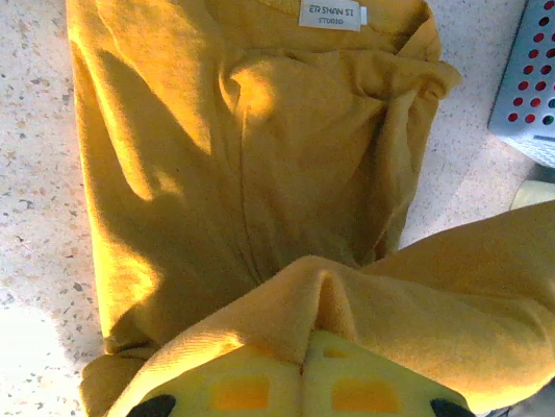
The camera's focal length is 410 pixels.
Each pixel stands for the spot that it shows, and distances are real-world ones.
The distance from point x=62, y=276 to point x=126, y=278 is 2.9 centimeters.
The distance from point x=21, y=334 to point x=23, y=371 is 1.9 centimeters.
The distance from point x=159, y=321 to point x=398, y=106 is 19.3 centimeters.
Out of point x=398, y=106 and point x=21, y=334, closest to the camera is point x=21, y=334.
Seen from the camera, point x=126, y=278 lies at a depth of 19.1 centimeters.
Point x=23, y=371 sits 19.0 centimeters from the camera.
